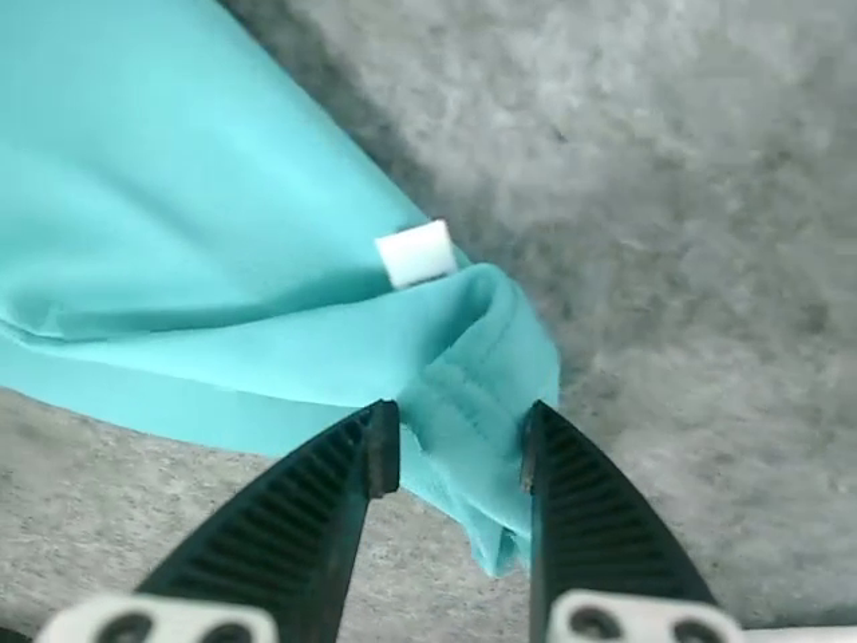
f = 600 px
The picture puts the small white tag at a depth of 125mm.
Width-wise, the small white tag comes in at 15mm.
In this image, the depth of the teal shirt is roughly 126mm.
